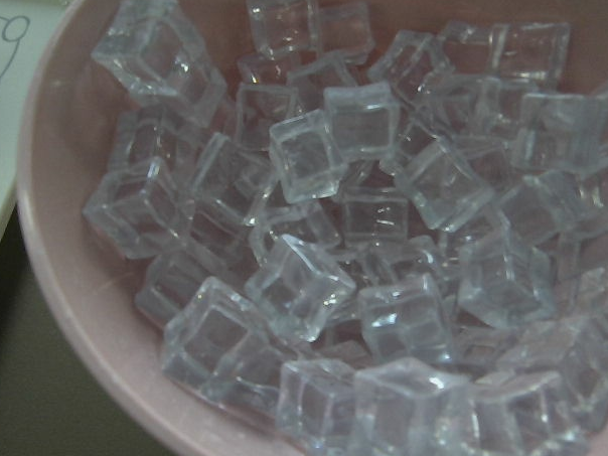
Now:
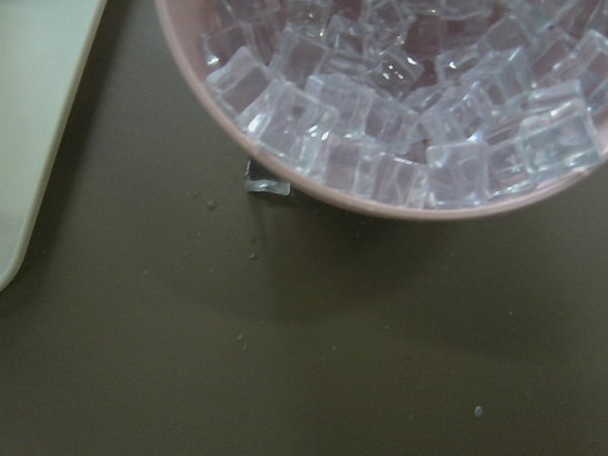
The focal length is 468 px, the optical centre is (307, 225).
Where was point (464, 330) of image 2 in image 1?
out of view
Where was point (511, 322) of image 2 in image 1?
out of view
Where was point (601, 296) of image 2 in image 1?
out of view
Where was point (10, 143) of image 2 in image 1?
out of view
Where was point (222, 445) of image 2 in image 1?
out of view
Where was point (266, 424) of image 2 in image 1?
out of view
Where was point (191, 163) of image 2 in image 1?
hidden
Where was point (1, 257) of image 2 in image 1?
out of view
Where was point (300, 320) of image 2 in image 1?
out of view
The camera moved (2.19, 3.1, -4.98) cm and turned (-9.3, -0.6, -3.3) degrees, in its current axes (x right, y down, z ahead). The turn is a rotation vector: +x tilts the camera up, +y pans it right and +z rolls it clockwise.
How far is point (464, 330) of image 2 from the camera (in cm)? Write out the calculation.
In image 1: out of view, so can't triangulate
Estimated depth ≈ 24.3 cm
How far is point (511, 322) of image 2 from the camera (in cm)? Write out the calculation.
In image 1: out of view, so can't triangulate
Estimated depth ≈ 24.6 cm
